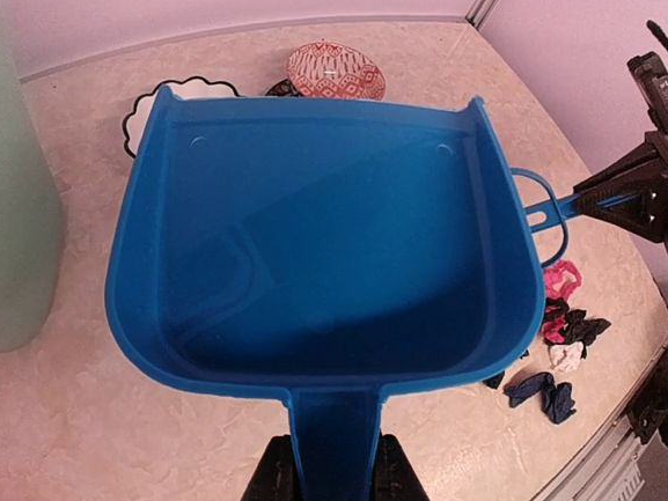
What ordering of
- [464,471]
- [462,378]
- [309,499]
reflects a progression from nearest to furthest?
1. [309,499]
2. [462,378]
3. [464,471]

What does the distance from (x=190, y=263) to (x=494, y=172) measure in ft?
0.336

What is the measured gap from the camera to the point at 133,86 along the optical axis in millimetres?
438

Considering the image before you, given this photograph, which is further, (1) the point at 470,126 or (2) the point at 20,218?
(2) the point at 20,218

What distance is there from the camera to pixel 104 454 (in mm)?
275

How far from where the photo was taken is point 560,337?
1.365ft

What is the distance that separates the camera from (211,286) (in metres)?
0.117

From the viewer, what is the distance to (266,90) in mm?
486

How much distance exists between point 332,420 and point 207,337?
49 millimetres

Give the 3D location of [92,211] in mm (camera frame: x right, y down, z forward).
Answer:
(-243, -40, 361)

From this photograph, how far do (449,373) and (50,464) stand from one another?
1.135 feet

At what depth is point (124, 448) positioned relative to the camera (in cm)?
28.2

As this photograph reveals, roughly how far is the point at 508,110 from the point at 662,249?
0.376m

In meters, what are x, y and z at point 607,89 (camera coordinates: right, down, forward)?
(0.495, -0.290, 0.586)

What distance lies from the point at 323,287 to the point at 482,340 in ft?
0.162

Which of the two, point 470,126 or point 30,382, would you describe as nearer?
point 470,126

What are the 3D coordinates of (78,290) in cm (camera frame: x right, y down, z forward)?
(-23.6, 3.7, 32.6)

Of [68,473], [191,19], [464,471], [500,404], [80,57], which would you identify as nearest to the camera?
[68,473]

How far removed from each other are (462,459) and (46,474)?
38.3 centimetres

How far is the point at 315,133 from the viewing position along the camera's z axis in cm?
13.8

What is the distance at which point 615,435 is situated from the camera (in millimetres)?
408

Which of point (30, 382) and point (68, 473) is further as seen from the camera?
point (30, 382)

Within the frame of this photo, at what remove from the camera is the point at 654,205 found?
0.237 meters
